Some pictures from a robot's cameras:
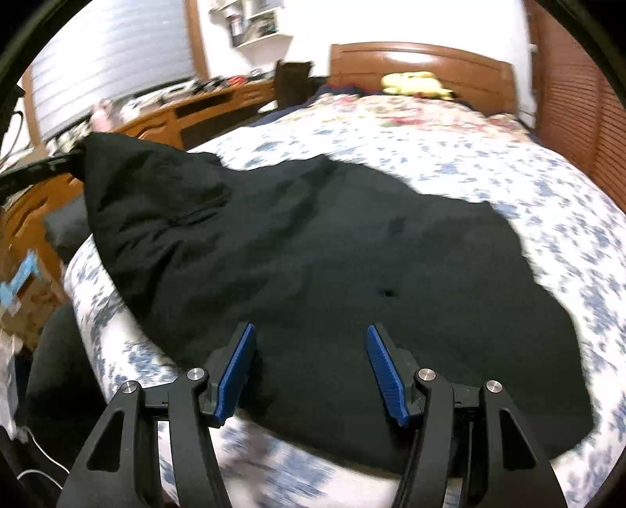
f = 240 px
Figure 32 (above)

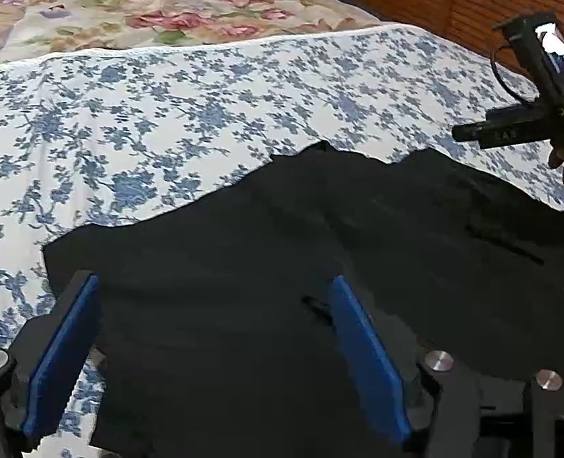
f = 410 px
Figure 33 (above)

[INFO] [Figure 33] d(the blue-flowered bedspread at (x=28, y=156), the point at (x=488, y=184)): 50 cm
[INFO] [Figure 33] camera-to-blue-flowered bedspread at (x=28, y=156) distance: 36 cm
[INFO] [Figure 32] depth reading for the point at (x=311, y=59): 143 cm
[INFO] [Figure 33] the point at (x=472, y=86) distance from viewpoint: 70 cm
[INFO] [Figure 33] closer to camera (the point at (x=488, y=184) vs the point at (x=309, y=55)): the point at (x=488, y=184)
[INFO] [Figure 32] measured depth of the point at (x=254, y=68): 162 cm
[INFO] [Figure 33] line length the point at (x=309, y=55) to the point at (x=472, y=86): 33 cm
